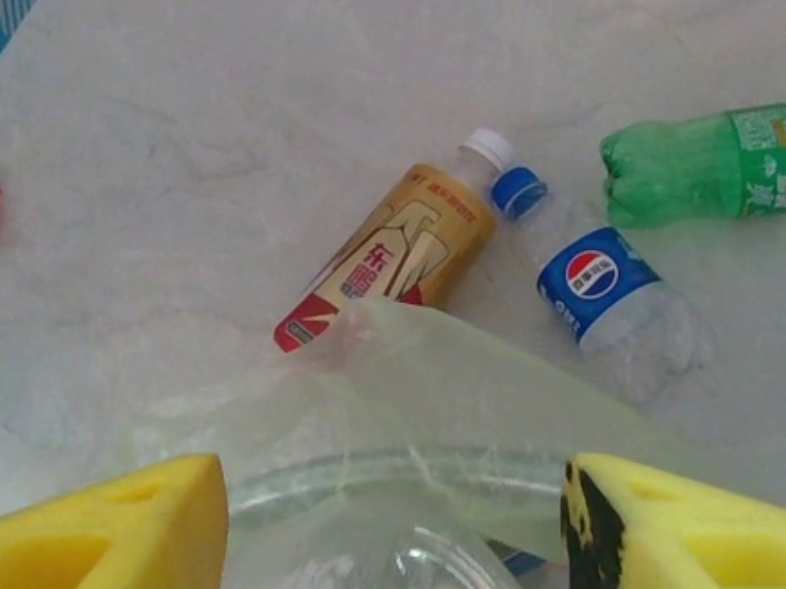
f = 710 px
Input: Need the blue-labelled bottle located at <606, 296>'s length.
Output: 148mm.
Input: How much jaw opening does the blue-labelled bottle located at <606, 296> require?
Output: 53mm.
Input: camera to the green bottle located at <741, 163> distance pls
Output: 372mm.
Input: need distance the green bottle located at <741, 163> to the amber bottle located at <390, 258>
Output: 194mm.
